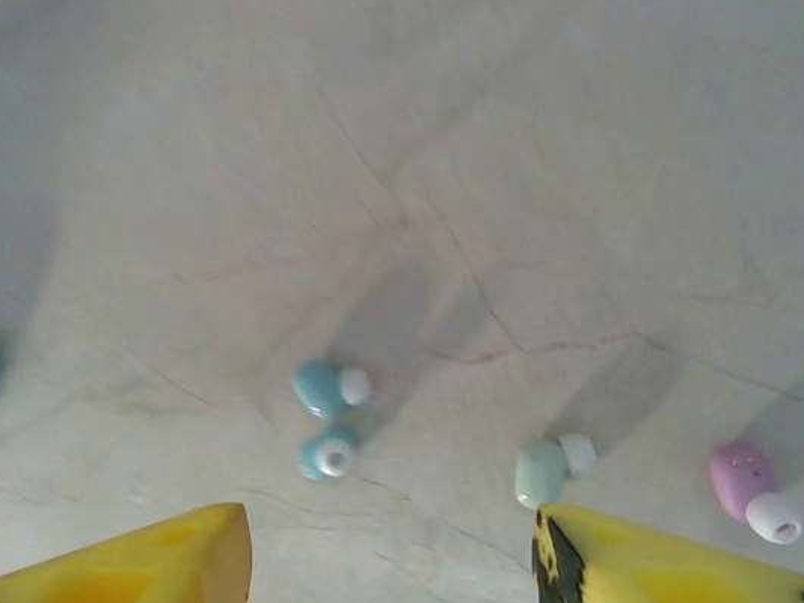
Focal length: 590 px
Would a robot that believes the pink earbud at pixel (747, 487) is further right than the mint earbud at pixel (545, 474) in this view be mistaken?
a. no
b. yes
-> a. no
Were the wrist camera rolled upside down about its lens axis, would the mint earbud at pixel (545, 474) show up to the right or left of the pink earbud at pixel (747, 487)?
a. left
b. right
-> b. right
